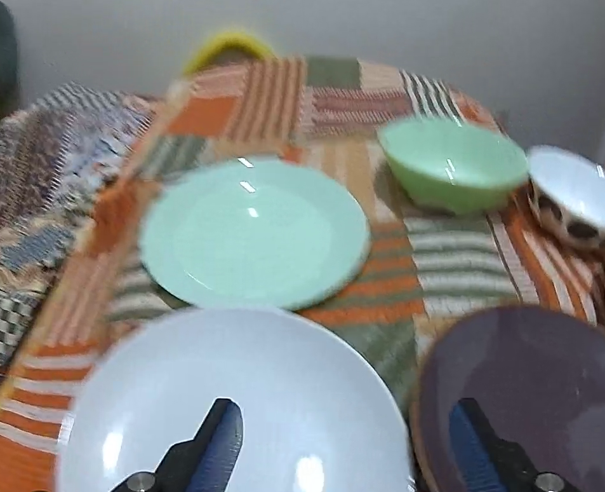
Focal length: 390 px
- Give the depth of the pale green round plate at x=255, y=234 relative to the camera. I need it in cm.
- 33 cm
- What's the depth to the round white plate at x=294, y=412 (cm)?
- 20 cm
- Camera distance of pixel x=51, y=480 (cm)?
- 18 cm
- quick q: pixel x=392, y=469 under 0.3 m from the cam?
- Yes
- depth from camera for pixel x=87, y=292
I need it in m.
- 0.33 m
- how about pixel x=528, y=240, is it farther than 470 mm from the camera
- No
